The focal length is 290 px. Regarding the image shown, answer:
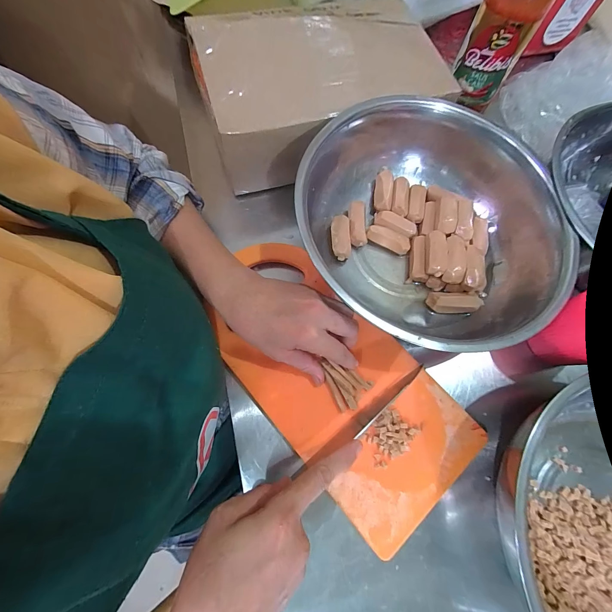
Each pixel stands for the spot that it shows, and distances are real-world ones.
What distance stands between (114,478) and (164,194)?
22.3 centimetres

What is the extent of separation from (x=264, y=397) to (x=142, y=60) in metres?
0.76

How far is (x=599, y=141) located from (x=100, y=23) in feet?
2.83

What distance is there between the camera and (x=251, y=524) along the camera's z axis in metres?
0.17

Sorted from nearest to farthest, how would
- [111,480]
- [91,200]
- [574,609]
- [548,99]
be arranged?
[111,480], [91,200], [574,609], [548,99]

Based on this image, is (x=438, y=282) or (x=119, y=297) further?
(x=438, y=282)

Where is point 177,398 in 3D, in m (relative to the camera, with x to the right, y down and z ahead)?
(-0.088, 0.063, 0.200)

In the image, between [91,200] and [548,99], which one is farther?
[548,99]

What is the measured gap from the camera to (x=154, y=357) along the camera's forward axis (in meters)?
0.19

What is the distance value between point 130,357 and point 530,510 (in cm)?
35.5

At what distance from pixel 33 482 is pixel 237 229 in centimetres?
28.8

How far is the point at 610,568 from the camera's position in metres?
0.24

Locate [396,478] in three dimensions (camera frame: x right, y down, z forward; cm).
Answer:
(8.0, 15.3, 25.9)

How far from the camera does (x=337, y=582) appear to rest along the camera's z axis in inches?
9.55

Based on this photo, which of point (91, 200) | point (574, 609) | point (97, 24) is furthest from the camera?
point (97, 24)

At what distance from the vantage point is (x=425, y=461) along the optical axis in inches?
10.36

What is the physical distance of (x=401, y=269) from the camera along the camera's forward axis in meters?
0.33

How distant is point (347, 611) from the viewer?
23.5 cm

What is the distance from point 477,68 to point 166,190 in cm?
39.4

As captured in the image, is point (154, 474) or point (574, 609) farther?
point (574, 609)

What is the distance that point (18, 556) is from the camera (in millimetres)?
123

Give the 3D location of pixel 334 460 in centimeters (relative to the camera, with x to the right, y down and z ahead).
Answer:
(2.1, 11.3, 21.3)

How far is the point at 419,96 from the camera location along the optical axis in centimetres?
30.2
